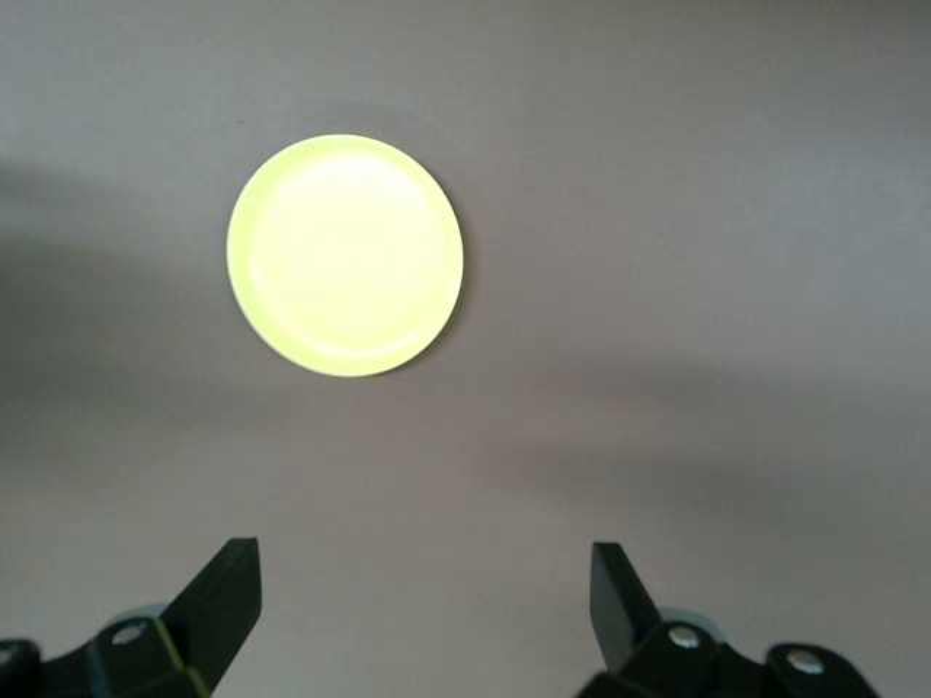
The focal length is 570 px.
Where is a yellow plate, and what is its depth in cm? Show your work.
Position in the image: (344, 243)
Edges: (344, 135), (344, 375)
Span in the image = 375 − 135 = 240 px
Physical span ≈ 18.4 cm
Depth = focal length × physical span / span in the image = 570 × 18.4 / 240 = 43.7 cm
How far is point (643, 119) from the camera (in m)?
0.414
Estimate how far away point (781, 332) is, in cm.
43.6
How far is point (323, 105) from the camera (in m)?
0.425
